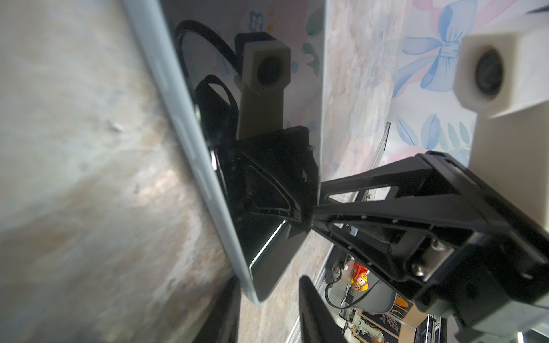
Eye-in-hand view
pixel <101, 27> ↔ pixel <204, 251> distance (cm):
7
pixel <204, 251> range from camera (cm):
7
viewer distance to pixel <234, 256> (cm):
8
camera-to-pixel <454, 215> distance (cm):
9
